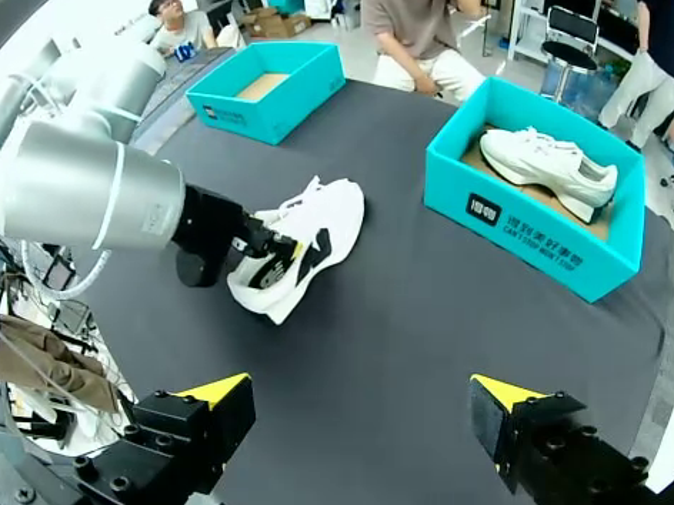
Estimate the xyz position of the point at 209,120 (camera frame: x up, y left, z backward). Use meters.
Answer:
(0.409, 0.399, -0.805)

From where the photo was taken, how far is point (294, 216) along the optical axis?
485 mm

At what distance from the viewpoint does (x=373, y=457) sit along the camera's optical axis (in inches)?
14.30

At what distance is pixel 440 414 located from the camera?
1.216ft

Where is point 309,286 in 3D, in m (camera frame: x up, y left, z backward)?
(-0.057, 0.048, -0.510)

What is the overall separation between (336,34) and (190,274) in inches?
134.31

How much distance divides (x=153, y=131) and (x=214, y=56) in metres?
0.624

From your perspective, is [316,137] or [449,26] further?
[449,26]

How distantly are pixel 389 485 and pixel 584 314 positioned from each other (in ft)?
1.396

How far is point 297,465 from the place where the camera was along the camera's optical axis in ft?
1.238

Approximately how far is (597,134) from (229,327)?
31.84 inches

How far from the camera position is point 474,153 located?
56.4cm

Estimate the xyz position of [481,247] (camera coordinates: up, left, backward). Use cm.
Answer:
(1.1, -24.7, -47.2)

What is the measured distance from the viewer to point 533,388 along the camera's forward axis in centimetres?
34.8

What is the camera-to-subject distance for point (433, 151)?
1.358 feet

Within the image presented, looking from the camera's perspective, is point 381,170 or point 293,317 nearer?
point 293,317

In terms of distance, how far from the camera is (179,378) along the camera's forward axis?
19.06 inches

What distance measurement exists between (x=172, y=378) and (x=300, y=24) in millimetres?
3833

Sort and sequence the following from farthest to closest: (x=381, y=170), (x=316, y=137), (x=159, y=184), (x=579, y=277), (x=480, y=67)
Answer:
(x=480, y=67) > (x=316, y=137) > (x=381, y=170) > (x=579, y=277) > (x=159, y=184)

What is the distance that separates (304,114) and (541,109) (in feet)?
1.860

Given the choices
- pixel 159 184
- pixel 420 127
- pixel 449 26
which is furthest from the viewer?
pixel 449 26

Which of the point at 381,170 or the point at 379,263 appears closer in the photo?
the point at 379,263

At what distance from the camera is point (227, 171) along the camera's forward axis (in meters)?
0.704
